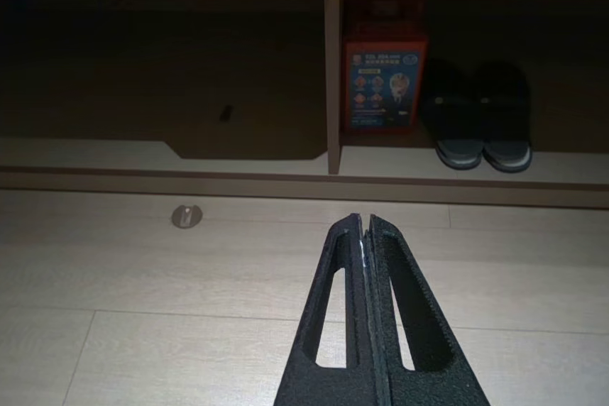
Not the length, the width: how wide is the slipper seen at [500, 80]? Roughly is fine. Answer in a sentence.
=> Side to side, the width of the slipper seen at [500, 80] is about 9 cm.
Where along the depth axis is the slipper seen at [500, 80], counting from the camera? Roughly is fine. Answer in a sentence.
=> Looking through the camera, the slipper seen at [500, 80] is about 90 cm away.
